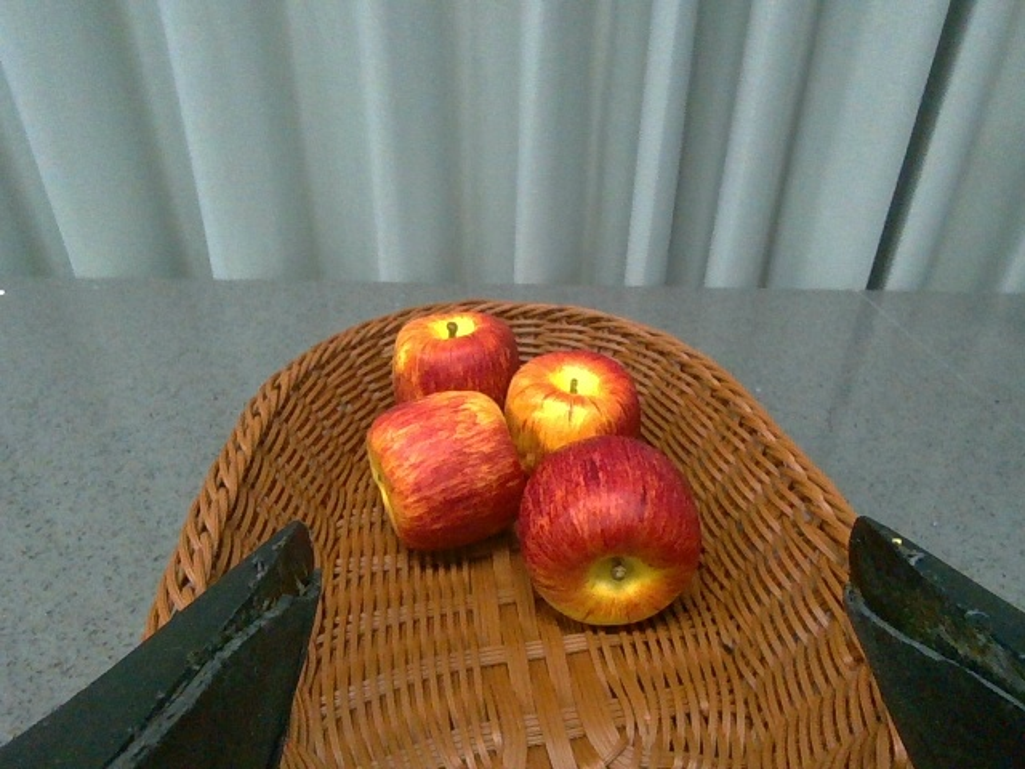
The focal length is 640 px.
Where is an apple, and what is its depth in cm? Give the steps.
Position in the image: (610, 527)
Edges: (586, 439), (632, 622)
Apparent span = sqrt((632 - 586)^2 + (622 - 439)^2) = 189 px
Real span: about 7.1 cm
Distance = focal length * real span / apparent span = 640 * 7.1 / 189 = 24.0 cm
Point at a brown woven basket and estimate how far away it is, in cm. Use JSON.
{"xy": [439, 665], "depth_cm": 24.0}
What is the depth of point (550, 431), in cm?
28.6
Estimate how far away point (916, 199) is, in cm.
57.9
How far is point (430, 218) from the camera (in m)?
0.617
